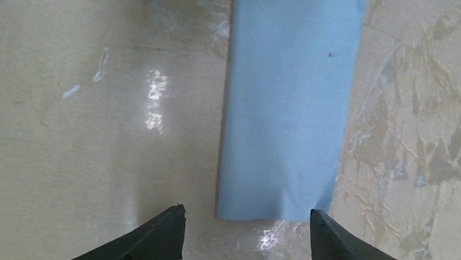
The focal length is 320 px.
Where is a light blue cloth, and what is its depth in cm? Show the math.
Position in the image: (299, 14)
Edge pixels: (229, 87), (347, 97)
Apparent size = √((347 - 229)² + (97 - 87)²) = 118 px
Real size ≈ 6.7 cm
Distance from the camera = focal length · real size / apparent size = 320 · 6.7 / 118 = 18.2 cm
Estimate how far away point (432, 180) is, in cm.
19.9
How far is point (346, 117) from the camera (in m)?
0.180
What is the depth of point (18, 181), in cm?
15.0
